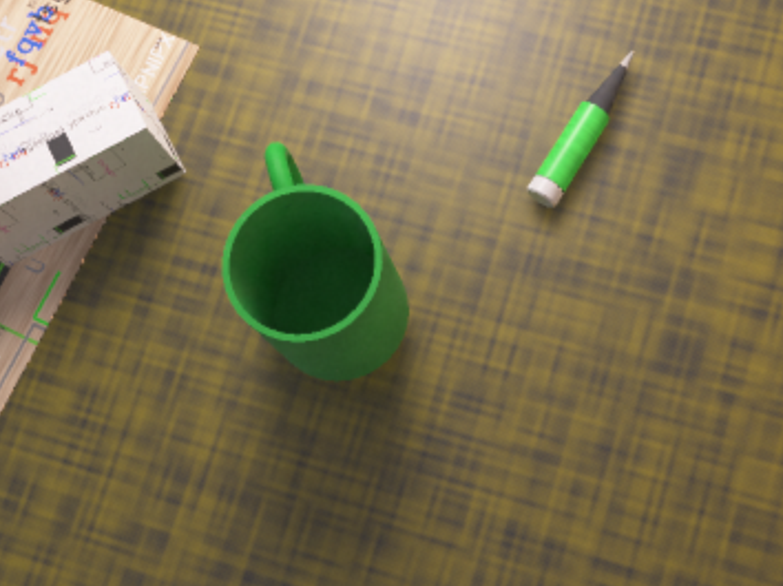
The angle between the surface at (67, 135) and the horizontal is 0 degrees.
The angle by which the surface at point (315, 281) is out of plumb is 90 degrees.
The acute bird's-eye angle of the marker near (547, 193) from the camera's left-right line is 57 degrees.
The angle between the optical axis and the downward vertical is 16 degrees.
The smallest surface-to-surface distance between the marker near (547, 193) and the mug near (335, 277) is 7.6 cm.
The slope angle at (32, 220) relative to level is 90 degrees.
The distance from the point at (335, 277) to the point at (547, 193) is 11.3 cm.
